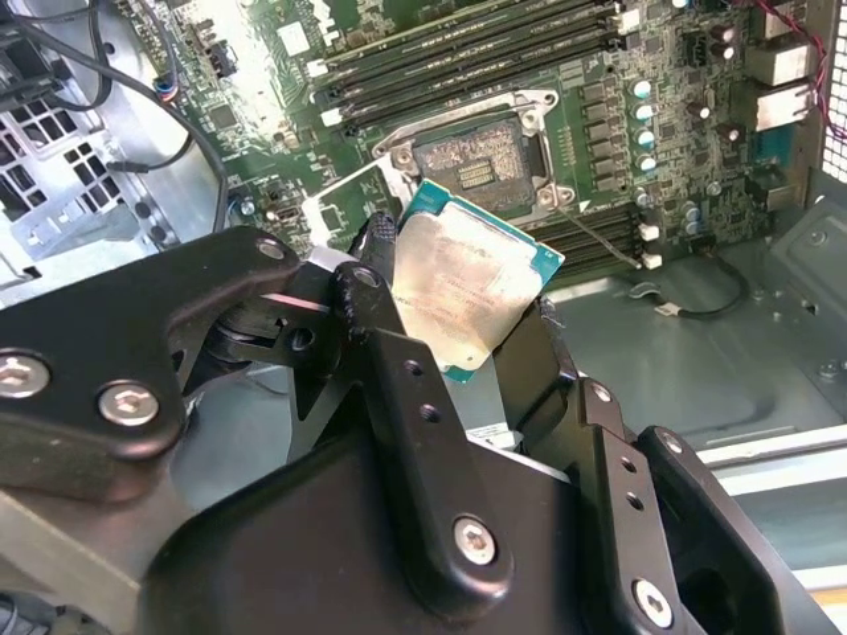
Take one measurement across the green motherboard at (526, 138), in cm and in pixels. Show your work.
Actual size ≈ 30.9 cm
Endpoints: (211, 138), (793, 138)
Apparent size = 793 - 211 = 582 px
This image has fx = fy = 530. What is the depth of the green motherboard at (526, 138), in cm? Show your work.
Distance from the camera = focal length × actual size / apparent size = 530 × 30.9 / 582 = 28.1 cm
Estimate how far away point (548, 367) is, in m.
0.130
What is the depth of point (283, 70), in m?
0.268
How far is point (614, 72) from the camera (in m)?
0.264
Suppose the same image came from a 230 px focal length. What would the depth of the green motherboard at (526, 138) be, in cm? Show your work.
Distance from the camera = focal length × actual size / apparent size = 230 × 30.9 / 582 = 12.2 cm
